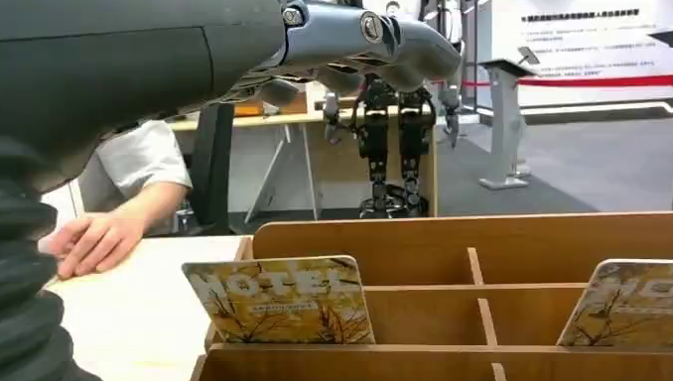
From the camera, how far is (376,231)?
184 millimetres

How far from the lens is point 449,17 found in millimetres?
2039

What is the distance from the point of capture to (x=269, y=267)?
12.5 cm

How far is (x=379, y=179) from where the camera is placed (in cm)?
242.9
